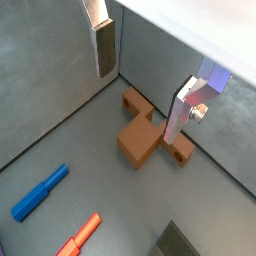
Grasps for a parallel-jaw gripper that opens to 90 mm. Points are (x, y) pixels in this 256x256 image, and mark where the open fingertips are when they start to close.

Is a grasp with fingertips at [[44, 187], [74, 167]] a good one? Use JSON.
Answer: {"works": false, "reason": "finger_hits_object"}

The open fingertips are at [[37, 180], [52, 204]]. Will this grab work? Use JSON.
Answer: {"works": true}

